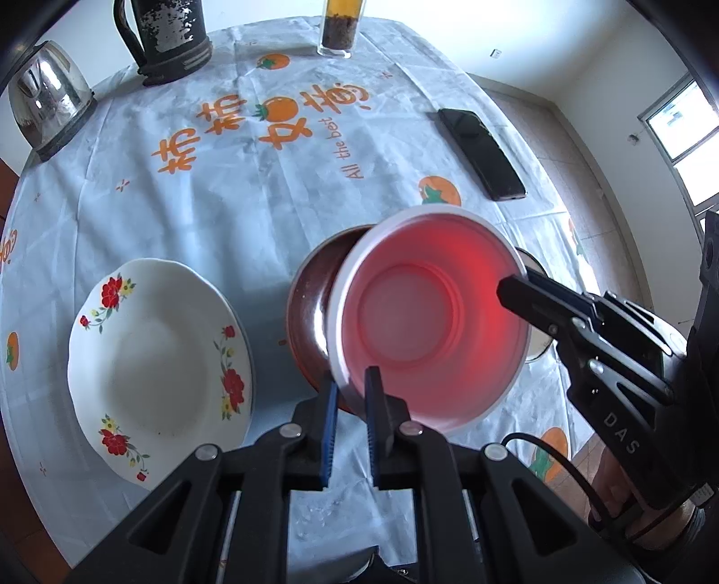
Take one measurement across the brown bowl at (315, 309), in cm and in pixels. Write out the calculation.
Actual size ≈ 8.9 cm
Edges: (297, 367), (339, 232)
Size in pixels = sqrt((339 - 297)^2 + (367 - 232)^2) = 141 px
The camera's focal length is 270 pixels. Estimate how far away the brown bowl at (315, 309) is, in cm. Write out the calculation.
Depth = focal length * actual size / size in pixels = 270 * 8.9 / 141 = 17.0 cm
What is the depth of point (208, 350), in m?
0.18
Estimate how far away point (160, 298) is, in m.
0.18
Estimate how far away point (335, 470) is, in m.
0.20
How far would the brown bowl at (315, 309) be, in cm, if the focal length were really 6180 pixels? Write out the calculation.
Depth = focal length * actual size / size in pixels = 6180 * 8.9 / 141 = 390.1 cm
